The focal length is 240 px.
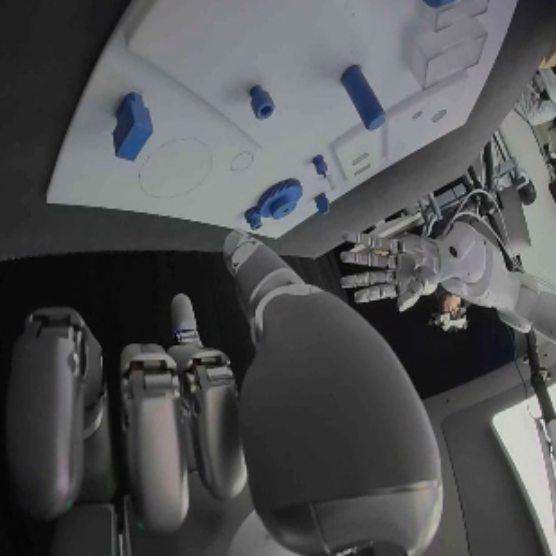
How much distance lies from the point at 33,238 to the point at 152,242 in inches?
5.03

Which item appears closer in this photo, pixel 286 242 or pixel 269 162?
pixel 269 162

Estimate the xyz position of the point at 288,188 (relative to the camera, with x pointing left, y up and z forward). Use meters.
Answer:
(-0.014, 0.085, 0.284)

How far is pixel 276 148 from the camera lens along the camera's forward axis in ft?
0.653

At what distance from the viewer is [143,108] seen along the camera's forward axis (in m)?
0.107

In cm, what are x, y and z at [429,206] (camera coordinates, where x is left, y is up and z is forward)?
(-101.7, 40.9, 147.5)

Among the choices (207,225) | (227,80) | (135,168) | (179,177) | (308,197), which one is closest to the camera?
(227,80)

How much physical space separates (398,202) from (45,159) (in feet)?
2.416

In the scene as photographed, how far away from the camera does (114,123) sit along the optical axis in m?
0.113

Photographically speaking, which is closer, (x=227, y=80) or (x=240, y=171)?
(x=227, y=80)

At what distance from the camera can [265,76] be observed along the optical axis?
12.9 centimetres

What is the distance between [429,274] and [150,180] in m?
0.457

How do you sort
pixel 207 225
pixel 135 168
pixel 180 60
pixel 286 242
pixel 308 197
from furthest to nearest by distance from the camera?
pixel 286 242 > pixel 308 197 > pixel 207 225 > pixel 135 168 > pixel 180 60

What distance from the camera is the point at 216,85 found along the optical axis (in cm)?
11.9

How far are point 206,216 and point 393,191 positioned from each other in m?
0.457

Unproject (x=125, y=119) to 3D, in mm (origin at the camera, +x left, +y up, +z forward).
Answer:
(77, 70, 104)

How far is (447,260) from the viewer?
0.414 m

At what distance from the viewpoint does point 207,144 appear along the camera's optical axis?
6.93 inches

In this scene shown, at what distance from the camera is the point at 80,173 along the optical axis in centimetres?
12.2

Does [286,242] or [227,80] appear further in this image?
[286,242]

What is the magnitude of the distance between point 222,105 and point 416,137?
291 mm

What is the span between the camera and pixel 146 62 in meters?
0.096

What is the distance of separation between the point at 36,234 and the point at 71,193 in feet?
0.175
